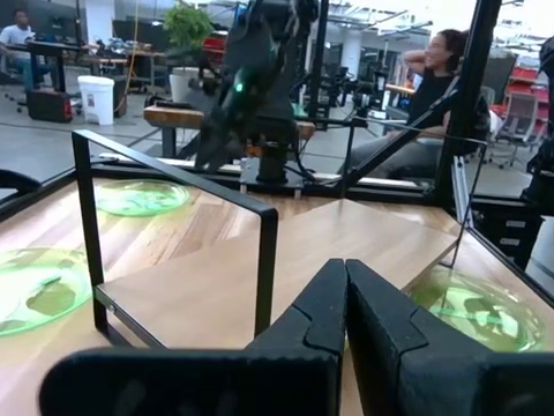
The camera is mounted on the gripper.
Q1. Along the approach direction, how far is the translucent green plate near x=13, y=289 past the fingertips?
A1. approx. 23.6 centimeters

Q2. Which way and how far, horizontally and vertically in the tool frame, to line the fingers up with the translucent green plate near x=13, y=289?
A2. 32.4 centimeters left / 15.2 centimeters down

